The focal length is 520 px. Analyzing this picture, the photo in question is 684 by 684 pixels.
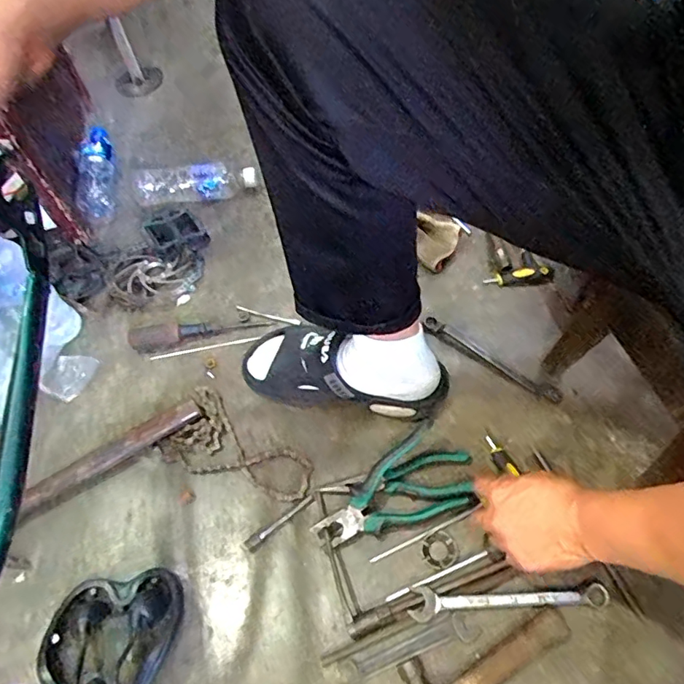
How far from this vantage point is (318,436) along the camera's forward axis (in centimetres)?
69.7

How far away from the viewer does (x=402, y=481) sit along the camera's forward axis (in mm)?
642

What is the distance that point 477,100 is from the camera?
362mm

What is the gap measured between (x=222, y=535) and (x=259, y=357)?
231mm

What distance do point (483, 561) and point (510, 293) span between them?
39.7cm

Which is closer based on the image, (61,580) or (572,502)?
(572,502)

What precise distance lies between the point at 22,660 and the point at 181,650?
0.563 feet

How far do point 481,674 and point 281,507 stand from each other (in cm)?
28.0

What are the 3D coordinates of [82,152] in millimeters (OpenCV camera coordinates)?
(-465, -340, 933)

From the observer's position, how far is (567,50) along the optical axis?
1.122ft

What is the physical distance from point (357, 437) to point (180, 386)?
0.265 metres

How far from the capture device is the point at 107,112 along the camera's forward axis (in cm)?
108.4

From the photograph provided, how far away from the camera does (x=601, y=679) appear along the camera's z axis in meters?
0.535

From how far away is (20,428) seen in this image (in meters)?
0.352

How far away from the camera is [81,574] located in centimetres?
61.7

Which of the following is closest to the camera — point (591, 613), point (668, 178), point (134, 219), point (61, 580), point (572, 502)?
point (668, 178)

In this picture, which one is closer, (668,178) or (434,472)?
(668,178)

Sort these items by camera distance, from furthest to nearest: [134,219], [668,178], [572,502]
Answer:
[134,219] > [572,502] > [668,178]

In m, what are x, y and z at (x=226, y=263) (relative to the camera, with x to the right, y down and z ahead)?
(-0.192, -0.130, 0.866)

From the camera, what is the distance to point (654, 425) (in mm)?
679

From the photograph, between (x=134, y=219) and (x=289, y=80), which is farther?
(x=134, y=219)

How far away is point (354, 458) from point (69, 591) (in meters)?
0.367

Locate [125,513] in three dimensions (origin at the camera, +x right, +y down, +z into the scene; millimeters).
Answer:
(-270, 213, 651)
